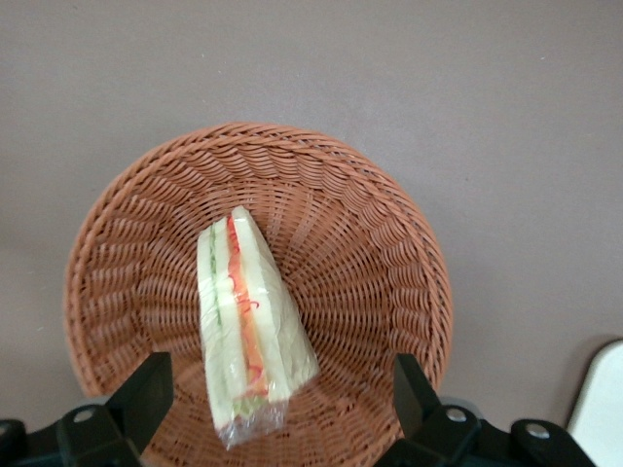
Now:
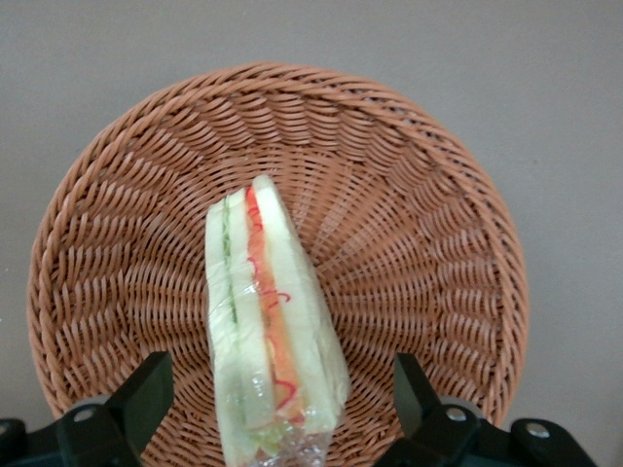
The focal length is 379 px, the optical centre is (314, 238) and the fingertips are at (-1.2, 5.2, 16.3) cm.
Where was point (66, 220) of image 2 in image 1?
[89, 250]
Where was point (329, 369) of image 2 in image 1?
[289, 356]
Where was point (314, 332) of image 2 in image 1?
[276, 329]
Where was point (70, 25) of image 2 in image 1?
[80, 90]
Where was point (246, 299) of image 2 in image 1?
[227, 306]
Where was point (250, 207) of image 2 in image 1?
[230, 233]
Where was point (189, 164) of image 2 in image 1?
[182, 198]
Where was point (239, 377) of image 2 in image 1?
[222, 364]
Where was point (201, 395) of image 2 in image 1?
[203, 382]
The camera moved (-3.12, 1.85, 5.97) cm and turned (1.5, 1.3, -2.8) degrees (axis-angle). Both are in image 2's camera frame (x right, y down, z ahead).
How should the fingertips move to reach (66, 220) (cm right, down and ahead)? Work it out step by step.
In image 1: (89, 250)
Lens distortion: small
Without the rotation = (89, 250) rotated by (-1.5, -1.3, 2.8) degrees = (76, 249)
Shift in y = 249 - 220 = 29 px
Pixels from centre = 249 - 238 = 11 px
Depth = (focal length × move down - pixels from centre × move ahead) / shift = (379 × 1.85 - 11 × 5.97) / 29 = (701.15 - 65.67) / 29 = 635.48 / 29 = 21.9 cm
Right of the camera = (x - centre x) × depth / focal length = (66 - 314) × 21.9 / 379 = -14.3 cm
Down from the camera = (y - centre y) × depth / focal length = (220 - 238) × 21.9 / 379 = -1.0 cm
From the fingertips = (right, down, depth) - fingertips = (-14.3, -1.0, 21.9) - (-1.2, 5.2, 16.3) = (-13.1, -6.2, 5.6) cm
If I closed now, would that point be between the fingertips? no
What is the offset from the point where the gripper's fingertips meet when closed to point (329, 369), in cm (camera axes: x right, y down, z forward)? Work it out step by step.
In image 1: (289, 356)
Lens distortion: small
Without the rotation = (289, 356) rotated by (-1.5, -1.3, 2.8) degrees = (274, 366)
Shift in x = 274 - 329 = -55 px
Pixels from centre = 274 - 314 = -40 px
Depth = (focal length × move right - pixels from centre × move ahead) / shift = (379 × (-3.12) - (-40) × 5.97) / (-55) = (-1182.48 - (-238.8)) / (-55) = -943.68 / (-55) = 17.2 cm
Right of the camera = (x - centre x) × depth / focal length = (329 - 314) × 17.2 / 379 = 0.7 cm
Down from the camera = (y - centre y) × depth / focal length = (369 - 238) × 17.2 / 379 = 5.9 cm
From the fingertips = (right, down, depth) - fingertips = (0.7, 5.9, 17.2) - (-1.2, 5.2, 16.3) = (1.9, 0.7, 0.9) cm
If I closed now, would that point be between the fingertips? maybe
